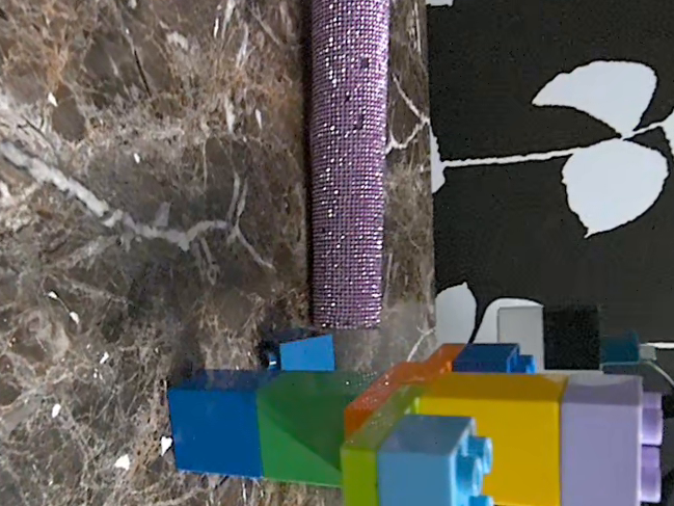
What distance is the spot at pixel (414,152) from the camera at? Reply in plain English.
64.6 centimetres from the camera.
How much more distant than the spot at pixel (74,364) is the spot at pixel (246,315)? Reply in plain English.
Looks like 11.8 centimetres.
what is distance of the spot at pixel (356,103) to the camera
Reply in plain English.
I'd estimate 39.9 centimetres.
Let me know how far beyond the spot at pixel (191,192) the spot at pixel (386,330) sits along the viewing direction. Reply in plain English.
It's 26.1 centimetres deeper.
What's the depth of the spot at pixel (532,101) in this frame? Reply in plain English.
75.2 centimetres or so.
distance from the spot at pixel (74,364) to the spot at pixel (386,330)? Reply in plain English.
That's roughly 36.0 centimetres.
